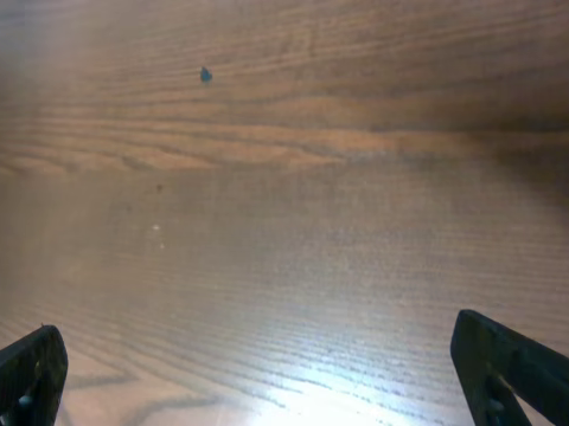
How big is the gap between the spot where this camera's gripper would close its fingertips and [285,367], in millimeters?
191

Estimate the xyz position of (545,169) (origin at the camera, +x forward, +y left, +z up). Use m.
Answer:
(0.231, -0.148, 0.025)

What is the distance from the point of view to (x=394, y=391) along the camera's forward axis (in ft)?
0.80

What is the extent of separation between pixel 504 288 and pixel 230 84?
24.2 cm

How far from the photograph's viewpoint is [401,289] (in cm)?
25.0

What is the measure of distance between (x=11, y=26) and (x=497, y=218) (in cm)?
56.3

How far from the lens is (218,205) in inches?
11.99

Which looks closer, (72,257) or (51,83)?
(72,257)

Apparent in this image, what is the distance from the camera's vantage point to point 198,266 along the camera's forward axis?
30.5 centimetres

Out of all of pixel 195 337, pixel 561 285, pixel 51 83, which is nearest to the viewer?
pixel 561 285

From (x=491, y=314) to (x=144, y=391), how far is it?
264 millimetres

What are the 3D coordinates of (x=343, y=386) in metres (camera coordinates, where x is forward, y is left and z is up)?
(0.255, -0.038, -0.113)

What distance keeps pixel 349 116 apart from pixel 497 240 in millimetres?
122

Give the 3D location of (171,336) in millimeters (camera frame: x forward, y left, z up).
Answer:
(306, 93, -101)

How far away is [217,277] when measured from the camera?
0.976 feet

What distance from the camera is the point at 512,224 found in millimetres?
233

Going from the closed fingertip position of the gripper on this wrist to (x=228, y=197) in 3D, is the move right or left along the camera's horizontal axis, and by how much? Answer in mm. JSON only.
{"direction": "left", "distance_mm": 36}

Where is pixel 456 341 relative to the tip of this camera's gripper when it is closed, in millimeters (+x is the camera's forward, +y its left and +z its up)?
(4, -51, 3)

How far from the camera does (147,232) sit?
327 millimetres

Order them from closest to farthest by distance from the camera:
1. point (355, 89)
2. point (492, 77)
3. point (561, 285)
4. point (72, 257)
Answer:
point (561, 285) → point (492, 77) → point (355, 89) → point (72, 257)

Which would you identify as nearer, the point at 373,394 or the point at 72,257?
the point at 373,394

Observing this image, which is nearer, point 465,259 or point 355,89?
point 465,259

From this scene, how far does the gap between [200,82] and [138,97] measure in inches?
2.77

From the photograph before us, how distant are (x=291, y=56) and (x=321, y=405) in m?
0.25

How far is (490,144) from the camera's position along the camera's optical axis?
24.3 centimetres

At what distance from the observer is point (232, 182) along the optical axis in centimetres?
30.2

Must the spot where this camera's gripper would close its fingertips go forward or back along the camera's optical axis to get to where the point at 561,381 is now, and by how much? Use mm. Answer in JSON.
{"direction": "back", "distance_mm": 27}
